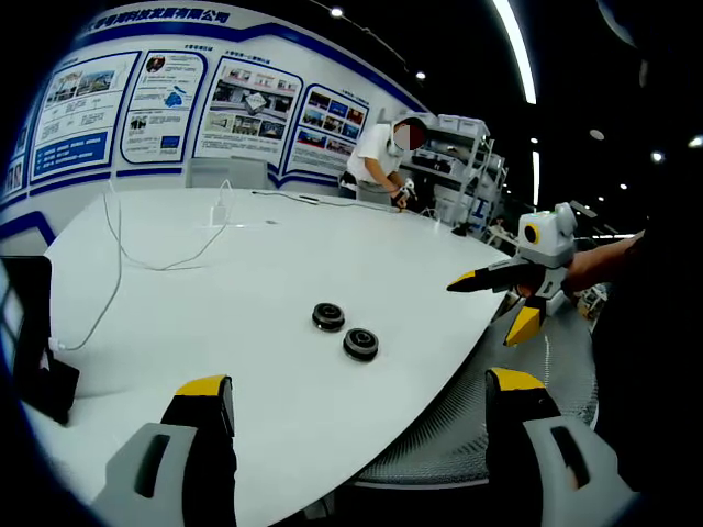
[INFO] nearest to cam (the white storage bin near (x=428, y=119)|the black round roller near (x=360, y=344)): the black round roller
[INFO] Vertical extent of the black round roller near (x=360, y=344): 0.021 metres
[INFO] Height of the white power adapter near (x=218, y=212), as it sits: 0.050 metres
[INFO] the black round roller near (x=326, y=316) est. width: 0.041 metres
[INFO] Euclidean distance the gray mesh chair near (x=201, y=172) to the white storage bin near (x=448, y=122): 2.707 metres
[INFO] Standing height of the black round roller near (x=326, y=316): 0.021 metres
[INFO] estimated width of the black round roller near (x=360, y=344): 0.042 metres
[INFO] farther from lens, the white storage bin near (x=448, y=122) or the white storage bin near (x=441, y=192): the white storage bin near (x=441, y=192)
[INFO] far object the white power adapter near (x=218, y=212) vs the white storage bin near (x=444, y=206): the white storage bin
